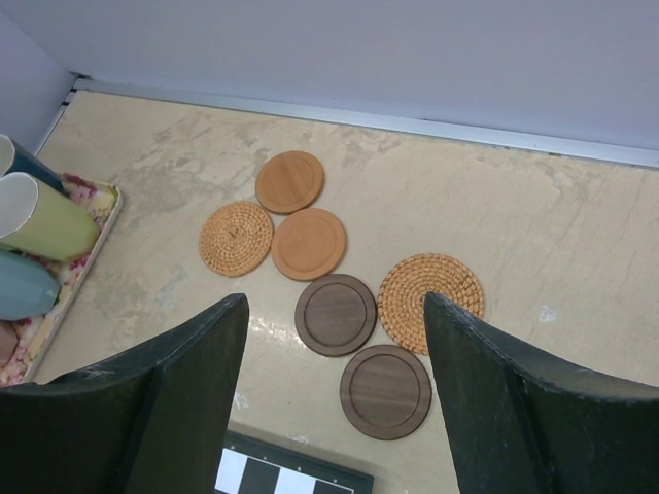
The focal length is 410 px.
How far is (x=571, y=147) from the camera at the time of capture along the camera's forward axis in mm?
449

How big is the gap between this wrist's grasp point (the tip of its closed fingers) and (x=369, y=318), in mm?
282

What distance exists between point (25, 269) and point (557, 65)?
627mm

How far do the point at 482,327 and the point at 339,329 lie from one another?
0.332 meters

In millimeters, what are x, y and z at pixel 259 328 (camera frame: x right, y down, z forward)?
(-88, 85, 456)

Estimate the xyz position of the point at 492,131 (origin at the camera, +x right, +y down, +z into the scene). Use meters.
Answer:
(0.186, -0.147, 0.484)

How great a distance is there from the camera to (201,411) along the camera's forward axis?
100 mm

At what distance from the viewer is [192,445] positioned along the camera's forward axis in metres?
0.094

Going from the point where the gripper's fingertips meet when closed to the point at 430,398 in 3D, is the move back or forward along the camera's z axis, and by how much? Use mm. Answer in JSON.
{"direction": "forward", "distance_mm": 237}

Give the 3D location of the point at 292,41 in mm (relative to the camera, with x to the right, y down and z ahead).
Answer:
(-53, -250, 475)

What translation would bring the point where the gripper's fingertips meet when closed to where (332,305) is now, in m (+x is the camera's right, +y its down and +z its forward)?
(-0.005, 0.038, 0.290)

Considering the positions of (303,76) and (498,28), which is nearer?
(498,28)

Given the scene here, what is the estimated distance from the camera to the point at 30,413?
0.047 metres

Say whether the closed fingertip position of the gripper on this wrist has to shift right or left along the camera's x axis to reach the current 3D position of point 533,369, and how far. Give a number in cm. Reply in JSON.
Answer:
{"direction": "right", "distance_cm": 3.8}

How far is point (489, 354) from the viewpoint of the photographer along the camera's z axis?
8.6 centimetres

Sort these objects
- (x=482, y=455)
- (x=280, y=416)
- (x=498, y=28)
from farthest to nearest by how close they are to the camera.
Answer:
(x=280, y=416), (x=498, y=28), (x=482, y=455)

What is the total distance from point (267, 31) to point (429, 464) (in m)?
0.496

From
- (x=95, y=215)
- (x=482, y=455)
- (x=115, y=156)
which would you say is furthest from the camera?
(x=115, y=156)

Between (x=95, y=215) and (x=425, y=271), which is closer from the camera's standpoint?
(x=425, y=271)

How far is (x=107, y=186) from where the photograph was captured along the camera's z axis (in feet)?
1.860

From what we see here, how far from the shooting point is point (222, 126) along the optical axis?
0.576 meters

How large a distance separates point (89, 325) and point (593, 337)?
57.2 cm

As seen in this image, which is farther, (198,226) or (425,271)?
(198,226)

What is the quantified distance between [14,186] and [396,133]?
1.507 feet

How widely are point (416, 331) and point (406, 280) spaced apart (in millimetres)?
56

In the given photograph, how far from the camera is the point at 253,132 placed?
22.02 inches

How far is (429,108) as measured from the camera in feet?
1.648
